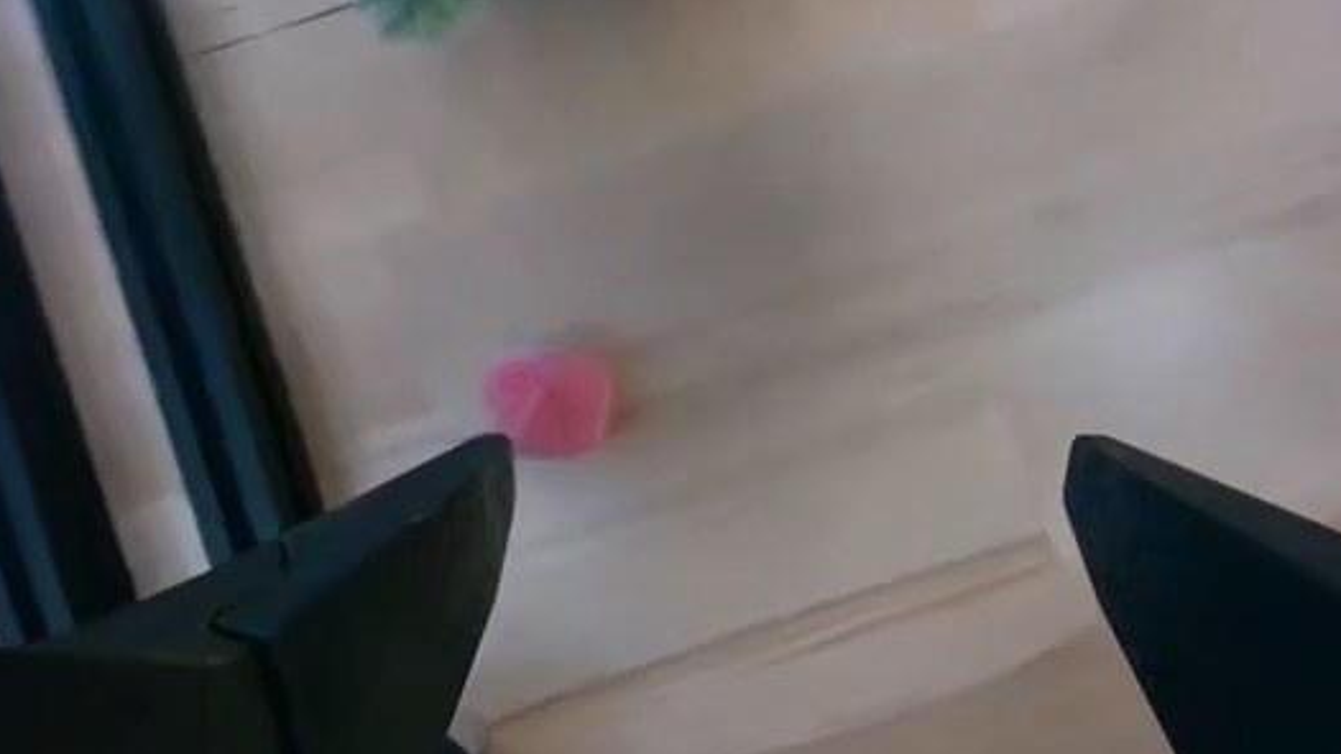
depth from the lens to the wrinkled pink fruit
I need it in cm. About 19.1 cm.
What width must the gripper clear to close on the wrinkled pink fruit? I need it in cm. About 3.0 cm.
